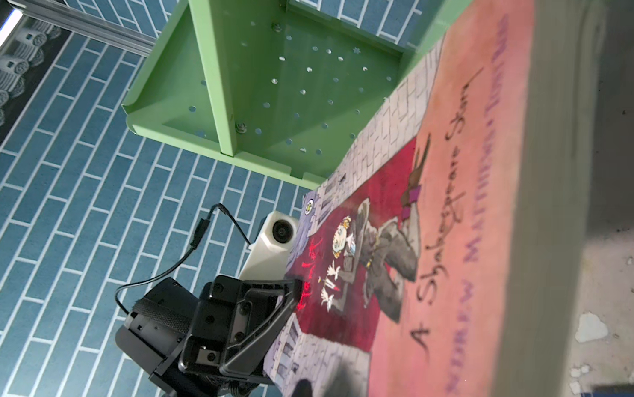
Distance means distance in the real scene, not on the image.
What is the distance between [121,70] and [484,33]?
2.960ft

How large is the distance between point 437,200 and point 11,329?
31.73 inches

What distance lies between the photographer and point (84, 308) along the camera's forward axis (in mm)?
592

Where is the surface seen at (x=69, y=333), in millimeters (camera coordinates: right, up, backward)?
(-472, -244, -575)

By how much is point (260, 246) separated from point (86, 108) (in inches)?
27.74

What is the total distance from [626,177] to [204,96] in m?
0.337

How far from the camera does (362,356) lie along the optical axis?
3.09 inches

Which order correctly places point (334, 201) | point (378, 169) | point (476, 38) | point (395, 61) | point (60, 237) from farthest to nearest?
point (60, 237) → point (395, 61) → point (334, 201) → point (378, 169) → point (476, 38)

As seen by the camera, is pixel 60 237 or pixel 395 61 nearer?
pixel 395 61

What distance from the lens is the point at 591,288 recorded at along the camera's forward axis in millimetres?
178

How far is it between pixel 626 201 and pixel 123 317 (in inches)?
29.91

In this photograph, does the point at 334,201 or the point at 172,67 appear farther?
the point at 172,67

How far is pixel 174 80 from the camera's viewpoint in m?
0.288

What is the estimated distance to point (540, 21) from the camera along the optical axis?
0.197 ft

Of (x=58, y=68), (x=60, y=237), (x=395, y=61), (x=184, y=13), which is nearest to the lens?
(x=184, y=13)

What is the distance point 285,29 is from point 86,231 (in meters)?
0.587

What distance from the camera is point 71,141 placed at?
2.291 feet

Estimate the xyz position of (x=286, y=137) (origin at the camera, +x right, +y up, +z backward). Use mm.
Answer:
(-28, 54, -291)

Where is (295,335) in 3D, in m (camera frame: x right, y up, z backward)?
(-0.011, -0.069, -0.151)

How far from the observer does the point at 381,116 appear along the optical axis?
13.6cm

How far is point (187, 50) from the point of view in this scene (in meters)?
0.303

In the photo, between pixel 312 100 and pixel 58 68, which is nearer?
pixel 312 100

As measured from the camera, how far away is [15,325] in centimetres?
56.8
